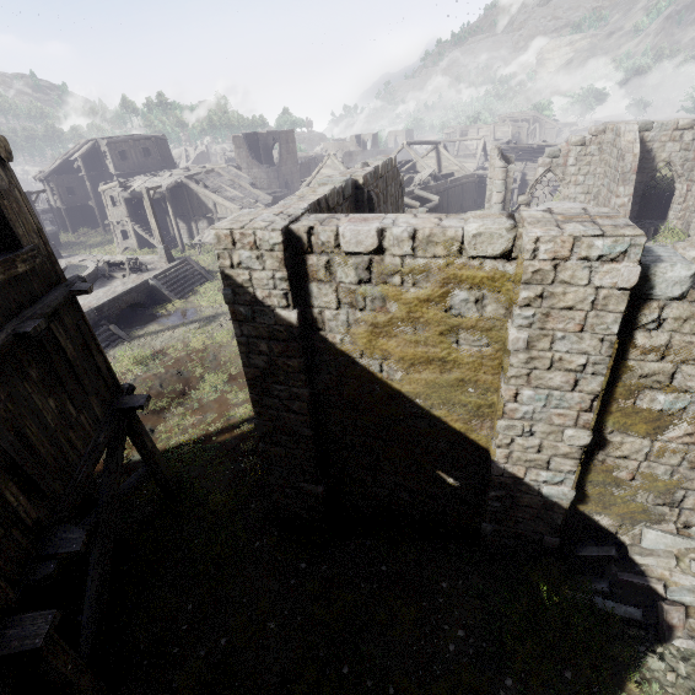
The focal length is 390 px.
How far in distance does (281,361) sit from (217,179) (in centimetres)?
3275

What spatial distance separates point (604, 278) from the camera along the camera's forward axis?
4.91 m

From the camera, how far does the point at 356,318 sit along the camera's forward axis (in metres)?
6.59

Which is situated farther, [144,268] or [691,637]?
[144,268]

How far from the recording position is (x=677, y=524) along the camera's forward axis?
7021 mm

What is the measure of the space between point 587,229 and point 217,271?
26236 mm

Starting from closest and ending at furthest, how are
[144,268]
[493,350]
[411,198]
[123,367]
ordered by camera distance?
[493,350], [123,367], [144,268], [411,198]

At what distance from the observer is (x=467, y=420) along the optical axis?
7013mm

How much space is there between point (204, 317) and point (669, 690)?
2127cm

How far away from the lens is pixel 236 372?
17.7 meters

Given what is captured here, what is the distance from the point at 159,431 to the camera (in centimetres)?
1456

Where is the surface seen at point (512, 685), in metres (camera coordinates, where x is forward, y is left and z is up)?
(6.33, -2.55, -5.21)

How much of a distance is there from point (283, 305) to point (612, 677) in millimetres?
7539

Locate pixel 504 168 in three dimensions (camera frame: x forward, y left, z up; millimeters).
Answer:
(21030, -8490, 9720)

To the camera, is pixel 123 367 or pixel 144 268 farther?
pixel 144 268

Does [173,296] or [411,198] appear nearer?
[173,296]

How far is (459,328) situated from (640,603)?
548cm

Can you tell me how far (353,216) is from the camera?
6.24 metres

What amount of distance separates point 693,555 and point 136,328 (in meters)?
22.8

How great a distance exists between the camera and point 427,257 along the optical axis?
5.73 metres

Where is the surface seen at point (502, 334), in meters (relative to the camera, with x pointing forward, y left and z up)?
(5.98, -2.35, 0.21)

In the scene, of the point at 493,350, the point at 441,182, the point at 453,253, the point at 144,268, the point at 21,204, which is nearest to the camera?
the point at 453,253

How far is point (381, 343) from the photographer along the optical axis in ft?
22.0
